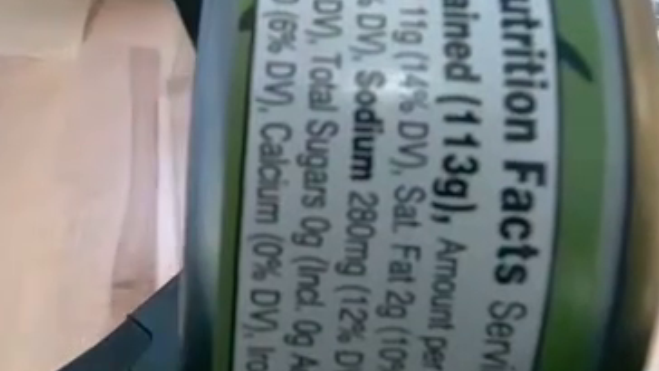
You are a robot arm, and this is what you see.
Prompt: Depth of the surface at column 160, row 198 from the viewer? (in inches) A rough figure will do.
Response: 9

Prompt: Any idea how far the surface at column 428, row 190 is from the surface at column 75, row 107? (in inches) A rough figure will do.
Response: 10

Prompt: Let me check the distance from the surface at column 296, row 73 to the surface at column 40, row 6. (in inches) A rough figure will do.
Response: 14

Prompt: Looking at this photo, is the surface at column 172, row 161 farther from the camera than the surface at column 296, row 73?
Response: Yes

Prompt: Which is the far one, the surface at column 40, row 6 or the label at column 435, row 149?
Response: surface at column 40, row 6

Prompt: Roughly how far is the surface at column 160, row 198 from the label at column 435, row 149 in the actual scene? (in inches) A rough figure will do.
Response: 8

